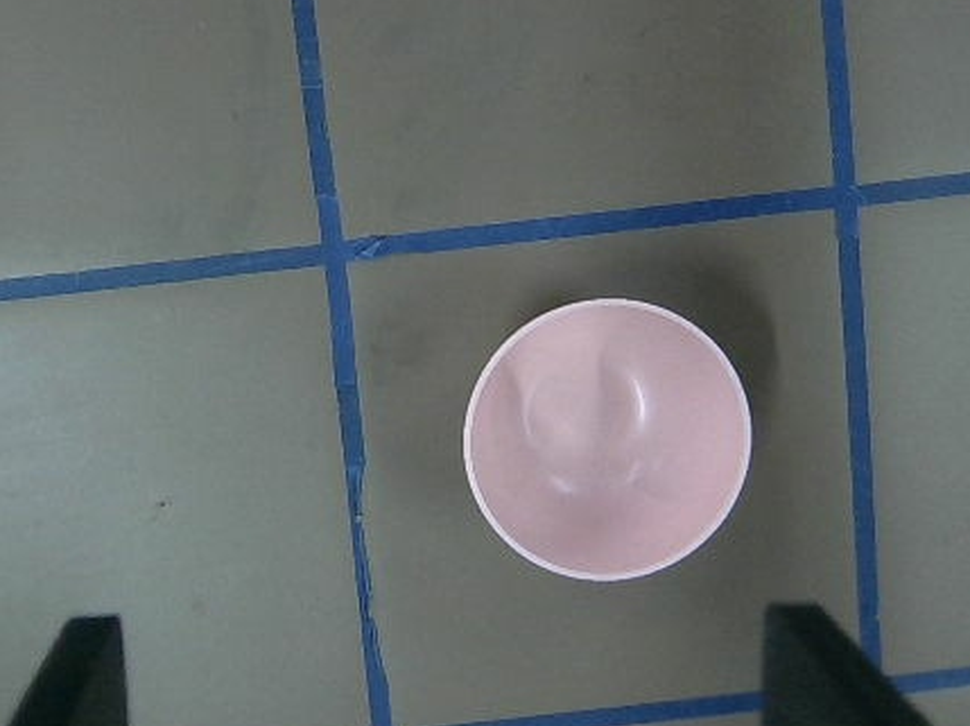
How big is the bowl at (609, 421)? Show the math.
Actual size ≈ 12.1 cm
Edges: (464, 439), (749, 439)
Apparent size = 749 − 464 = 285 px
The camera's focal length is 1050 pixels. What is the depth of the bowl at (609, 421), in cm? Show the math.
Distance from the camera = focal length × actual size ÷ apparent size = 1050 × 12.1 ÷ 285 = 44.6 cm
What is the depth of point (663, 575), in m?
0.502
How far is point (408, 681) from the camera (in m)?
0.505
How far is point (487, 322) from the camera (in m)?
0.488
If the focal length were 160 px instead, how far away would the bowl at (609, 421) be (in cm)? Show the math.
Distance from the camera = focal length × actual size ÷ apparent size = 160 × 12.1 ÷ 285 = 6.8 cm
